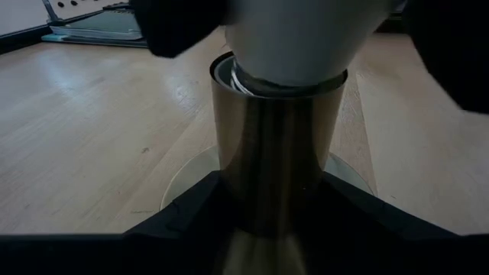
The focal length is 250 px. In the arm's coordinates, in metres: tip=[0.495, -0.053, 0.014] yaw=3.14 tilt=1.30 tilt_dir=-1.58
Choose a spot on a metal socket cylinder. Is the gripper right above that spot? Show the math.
Metal socket cylinder: pixel (275, 145)
Where the gripper would land: (266, 215)
Gap right in the image ≈ -0.002 m
Gap up in the image ≈ -0.021 m (measured parallel to the ground, though from here the point appears above the landing spot)
Image right, in the arm's axes = (cos(yaw), sin(yaw)) = (cos(3.14), sin(3.14)) = (-1.000, 0.002)
Image up, in the arm's axes = (-sin(yaw), cos(yaw)) = (-0.002, -1.000)
Move = gap right × image right + gap up × image up = -0.002 × (-1.000, 0.002) + (-0.021) × (-0.002, -1.000) = (0.002, 0.021) m
Goal = tip + move = (0.495, -0.053) + (0.002, 0.021) = (0.497, -0.032) m
Distance to move = √(0.002² + 0.021²) = 0.021 m
Lined up (within 0.02 m)? 0.021 ≥ 0.02, so no
